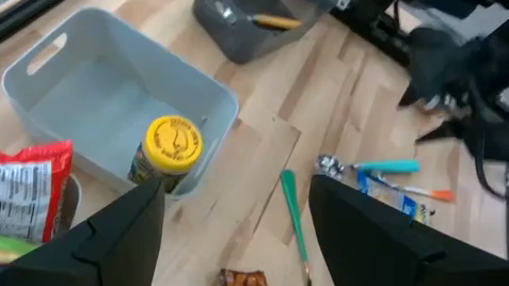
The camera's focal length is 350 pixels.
The along-axis distance from the fingertips to the white bin at 114,94 works out to 30.0 cm.
The Euclidean distance from the gripper fingertips to the yellow-lidded jar at 173,142 is 17.9 cm.
To line the gripper up with the white bin at 114,94, it needs to move 12.1 cm left.
